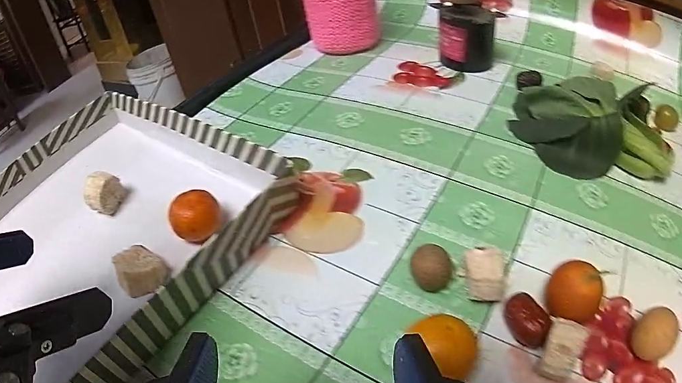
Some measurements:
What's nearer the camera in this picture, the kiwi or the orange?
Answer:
orange
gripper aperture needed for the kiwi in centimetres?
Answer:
2.2
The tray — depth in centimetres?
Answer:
22.3
